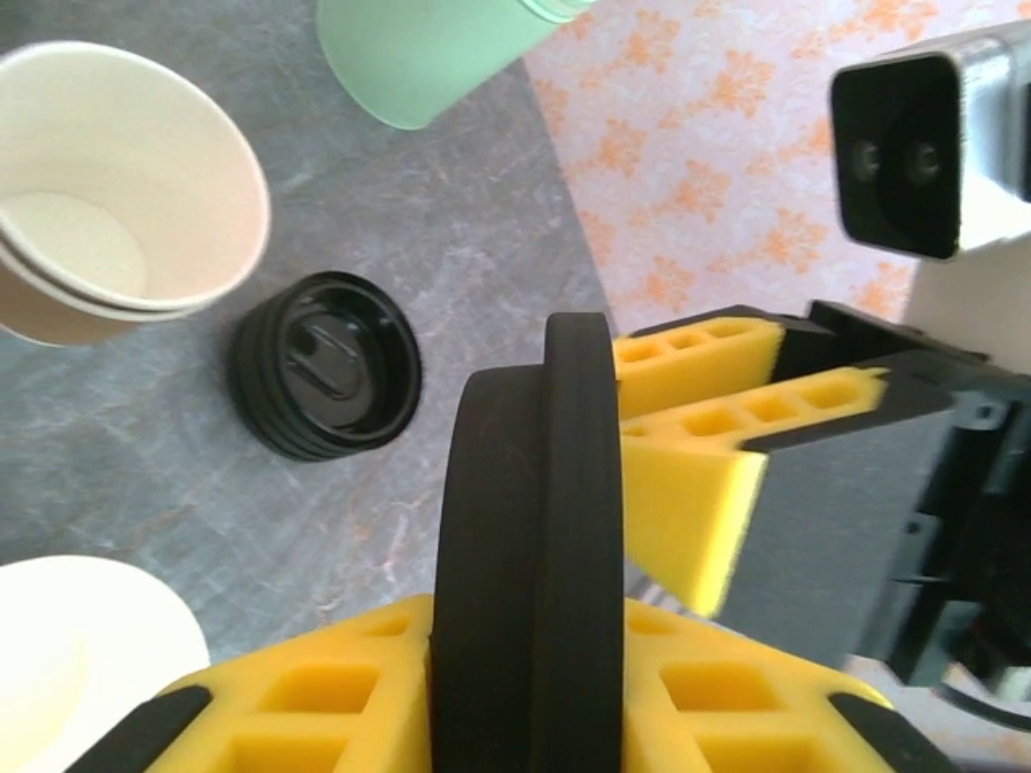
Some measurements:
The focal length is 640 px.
Before I pick it up, is the black lid at (324, 358) wider than 5 inches? Yes or no?
No
